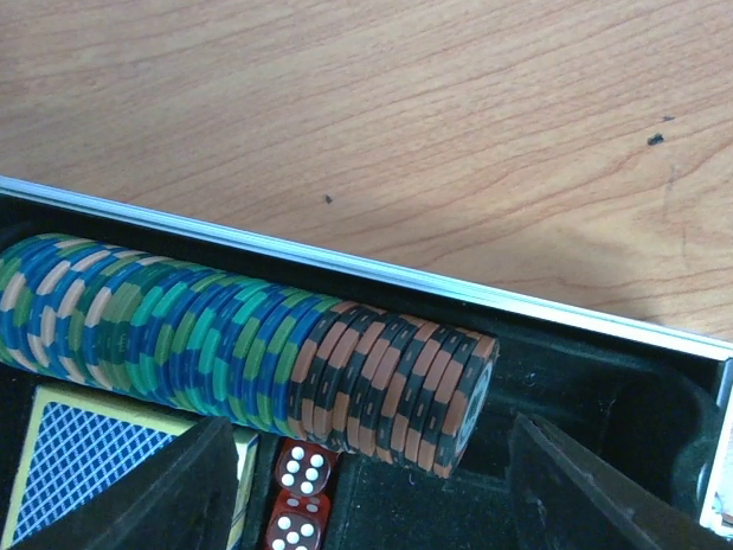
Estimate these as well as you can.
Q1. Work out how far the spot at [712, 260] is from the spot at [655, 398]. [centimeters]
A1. approx. 5.5 centimeters

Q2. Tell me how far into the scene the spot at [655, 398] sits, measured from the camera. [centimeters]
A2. approx. 12.2 centimeters

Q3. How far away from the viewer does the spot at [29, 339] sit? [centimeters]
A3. approx. 11.5 centimeters

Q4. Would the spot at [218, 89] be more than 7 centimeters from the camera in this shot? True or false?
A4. true

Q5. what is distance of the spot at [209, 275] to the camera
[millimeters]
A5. approx. 122 millimeters

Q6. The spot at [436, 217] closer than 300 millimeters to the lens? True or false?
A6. true

